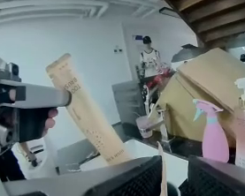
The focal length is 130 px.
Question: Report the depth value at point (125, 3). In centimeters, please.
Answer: 246.0 centimeters from the camera.

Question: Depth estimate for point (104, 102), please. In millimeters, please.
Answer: Its depth is about 2784 millimeters.

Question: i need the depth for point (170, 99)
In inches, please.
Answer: It's 20.5 inches away.

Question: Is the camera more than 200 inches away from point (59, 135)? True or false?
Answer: false

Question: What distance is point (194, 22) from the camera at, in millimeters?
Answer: It's 1842 millimeters away.

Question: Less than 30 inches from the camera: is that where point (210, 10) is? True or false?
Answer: false

